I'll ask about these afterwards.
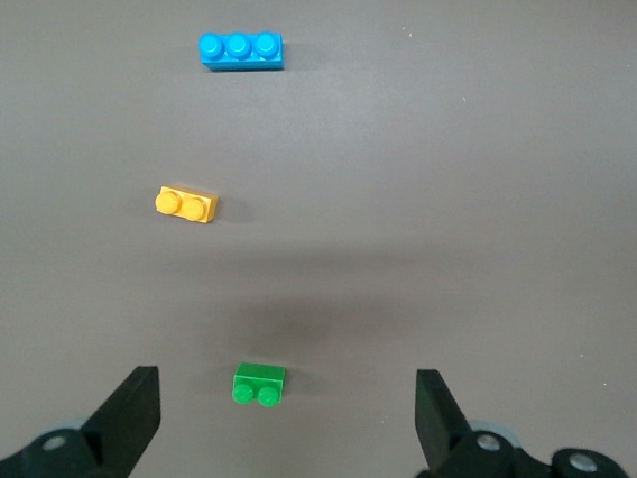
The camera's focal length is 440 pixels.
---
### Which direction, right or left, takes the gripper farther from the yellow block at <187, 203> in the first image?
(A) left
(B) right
(B)

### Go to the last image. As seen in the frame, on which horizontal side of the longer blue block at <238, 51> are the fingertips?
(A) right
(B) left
(A)

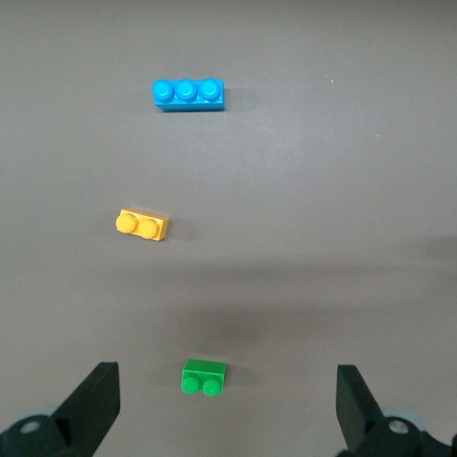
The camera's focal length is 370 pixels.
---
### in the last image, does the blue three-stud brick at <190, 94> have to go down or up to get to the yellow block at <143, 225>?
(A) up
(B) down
(B)

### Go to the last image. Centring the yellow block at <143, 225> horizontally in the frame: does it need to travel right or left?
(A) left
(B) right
(B)

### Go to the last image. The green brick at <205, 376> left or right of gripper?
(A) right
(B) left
(B)

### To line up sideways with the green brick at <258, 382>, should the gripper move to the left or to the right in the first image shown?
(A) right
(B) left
(B)

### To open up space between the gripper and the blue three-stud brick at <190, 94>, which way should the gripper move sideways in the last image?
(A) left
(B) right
(B)

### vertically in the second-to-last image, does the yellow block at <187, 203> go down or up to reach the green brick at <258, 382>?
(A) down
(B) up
(A)

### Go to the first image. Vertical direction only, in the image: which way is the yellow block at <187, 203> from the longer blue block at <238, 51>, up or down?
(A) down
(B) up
(A)

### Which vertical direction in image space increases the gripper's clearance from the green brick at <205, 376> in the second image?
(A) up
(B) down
(A)

